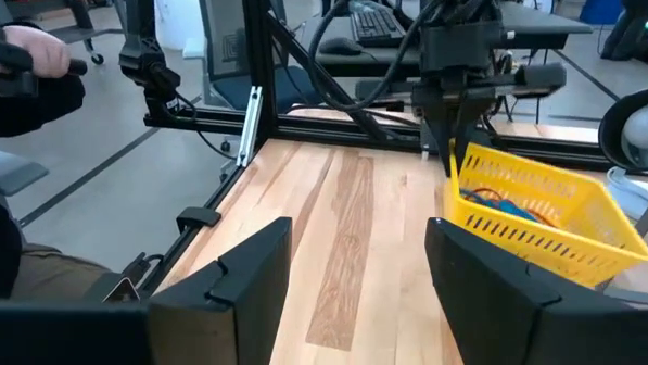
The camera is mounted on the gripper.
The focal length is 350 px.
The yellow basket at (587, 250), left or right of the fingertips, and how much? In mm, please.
right: 209
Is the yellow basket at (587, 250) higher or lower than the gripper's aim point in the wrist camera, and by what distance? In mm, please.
down: 108
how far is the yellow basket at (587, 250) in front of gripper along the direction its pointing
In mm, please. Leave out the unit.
155
